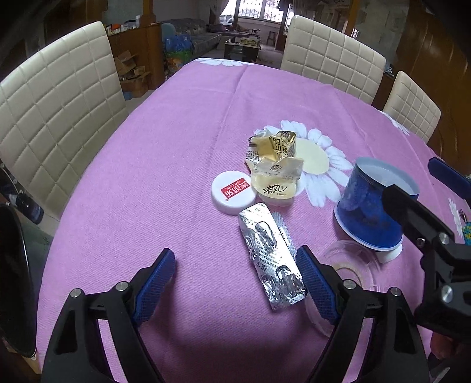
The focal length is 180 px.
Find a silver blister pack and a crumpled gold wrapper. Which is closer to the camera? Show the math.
Silver blister pack: at (272, 255), depth: about 11.0 cm
Crumpled gold wrapper: at (274, 159), depth: about 15.4 cm
Depths: 11.0 < 15.4
Closer: silver blister pack
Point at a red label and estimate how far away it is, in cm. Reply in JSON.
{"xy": [234, 191], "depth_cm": 14.8}
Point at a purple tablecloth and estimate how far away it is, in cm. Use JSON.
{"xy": [177, 147], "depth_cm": 18.4}
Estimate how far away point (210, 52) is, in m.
2.739
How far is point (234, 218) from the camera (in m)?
0.149
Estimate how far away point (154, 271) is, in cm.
8.6
